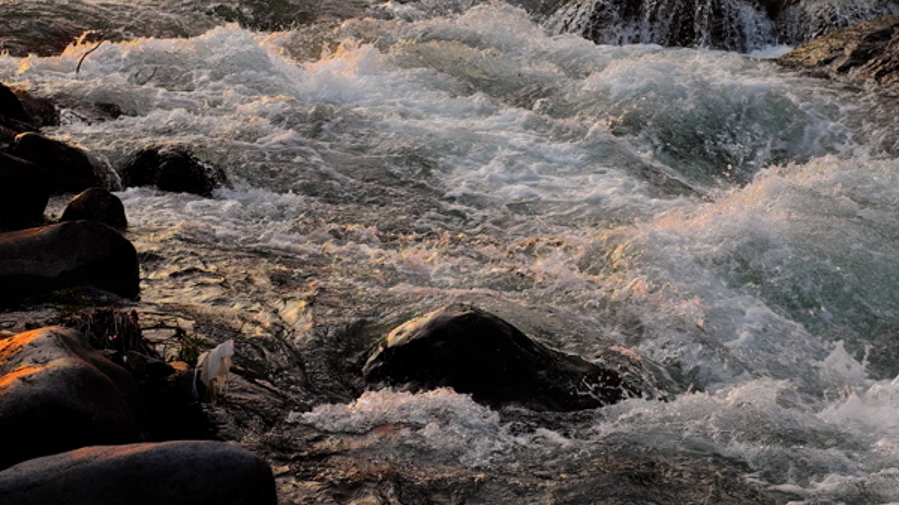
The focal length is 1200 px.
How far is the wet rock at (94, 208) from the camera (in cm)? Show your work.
Endpoints: (62, 213), (127, 223)
Real size ≈ 36.8 cm
Size in pixels = √((127 - 62)² + (223 - 213)²) = 66 px
Depth = focal length · real size / size in pixels = 1200 · 36.8 / 66 = 669.1 cm
